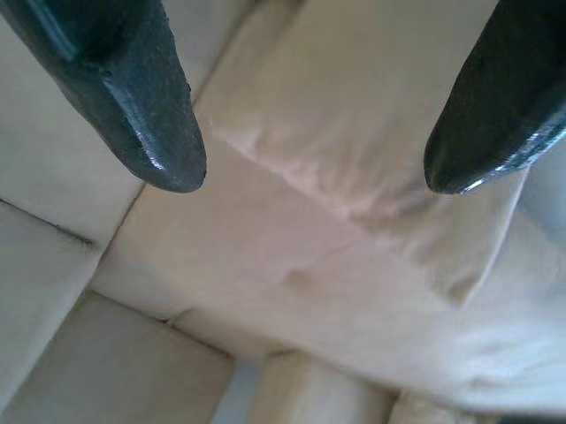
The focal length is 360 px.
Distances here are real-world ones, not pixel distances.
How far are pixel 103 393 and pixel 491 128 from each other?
43.66 inches

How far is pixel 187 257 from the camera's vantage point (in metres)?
0.797

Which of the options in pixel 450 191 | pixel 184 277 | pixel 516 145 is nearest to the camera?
pixel 516 145

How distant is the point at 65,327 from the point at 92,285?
0.514 ft

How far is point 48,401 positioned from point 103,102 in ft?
3.541

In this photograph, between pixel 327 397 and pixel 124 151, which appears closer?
pixel 124 151

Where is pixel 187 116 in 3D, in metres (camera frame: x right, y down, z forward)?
(-0.024, -0.023, 0.088)

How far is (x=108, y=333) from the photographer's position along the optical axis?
0.992m

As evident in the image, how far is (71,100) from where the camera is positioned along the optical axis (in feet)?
0.208

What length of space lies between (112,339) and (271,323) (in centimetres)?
48.1

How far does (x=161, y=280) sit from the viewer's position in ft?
2.761

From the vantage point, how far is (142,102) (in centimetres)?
6.7

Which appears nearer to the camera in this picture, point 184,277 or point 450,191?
point 450,191

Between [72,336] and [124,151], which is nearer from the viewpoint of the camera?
[124,151]

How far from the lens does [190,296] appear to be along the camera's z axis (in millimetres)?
851

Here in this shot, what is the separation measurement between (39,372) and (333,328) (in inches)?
29.00

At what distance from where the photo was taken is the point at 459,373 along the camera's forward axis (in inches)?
33.39

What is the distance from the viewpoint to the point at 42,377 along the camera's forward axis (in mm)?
885

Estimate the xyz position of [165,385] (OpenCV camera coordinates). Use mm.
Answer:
(-329, 500, 1005)

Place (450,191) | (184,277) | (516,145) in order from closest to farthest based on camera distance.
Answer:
(516,145), (450,191), (184,277)

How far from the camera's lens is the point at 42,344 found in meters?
0.820

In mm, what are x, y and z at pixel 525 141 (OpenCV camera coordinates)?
(46, -13, 68)

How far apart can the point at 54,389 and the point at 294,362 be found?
23.55 inches
